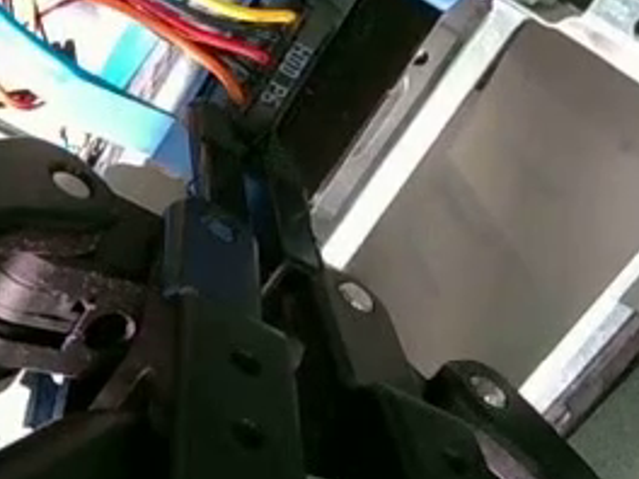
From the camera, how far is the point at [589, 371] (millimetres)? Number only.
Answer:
170
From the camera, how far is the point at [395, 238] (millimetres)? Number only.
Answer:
314
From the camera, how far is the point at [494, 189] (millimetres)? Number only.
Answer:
266
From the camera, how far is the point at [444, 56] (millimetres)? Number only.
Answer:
162
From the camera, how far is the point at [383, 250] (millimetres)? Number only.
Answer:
318
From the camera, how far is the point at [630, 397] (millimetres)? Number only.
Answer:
168
